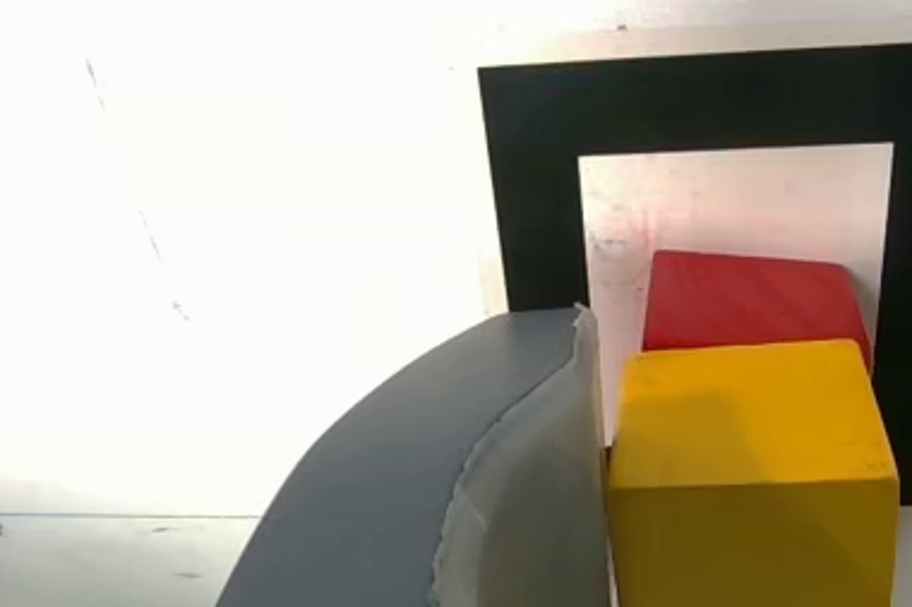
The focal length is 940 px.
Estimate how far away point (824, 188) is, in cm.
18.6
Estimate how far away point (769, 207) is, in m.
0.189
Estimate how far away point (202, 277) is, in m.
0.210
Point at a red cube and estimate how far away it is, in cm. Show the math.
Location: (714, 301)
Opposite edges: (649, 298), (859, 314)
Size in the image = √((859 − 649)² + (314 − 298)²) = 211 px
Real size ≈ 4.0 cm
Depth = focal length × real size / size in the image = 940 × 4.0 / 211 = 17.8 cm
